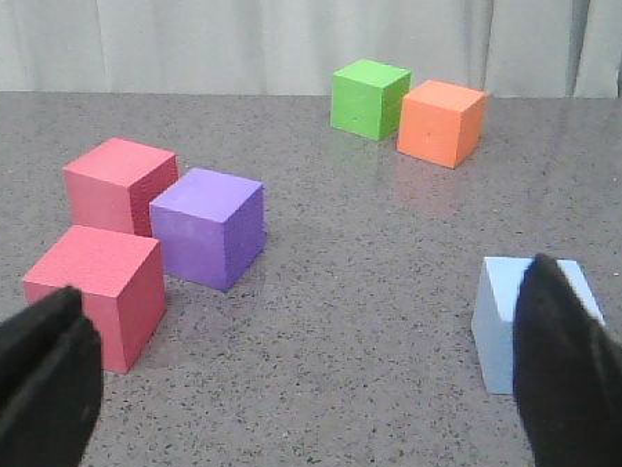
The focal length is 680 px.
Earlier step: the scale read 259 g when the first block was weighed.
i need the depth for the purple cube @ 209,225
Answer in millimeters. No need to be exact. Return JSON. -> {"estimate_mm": 460}
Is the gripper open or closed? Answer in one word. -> Open
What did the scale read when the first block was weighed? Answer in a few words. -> 259 g
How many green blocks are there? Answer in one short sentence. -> There is one green block.
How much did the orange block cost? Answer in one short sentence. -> I can't tell the orange block's price from the photo.
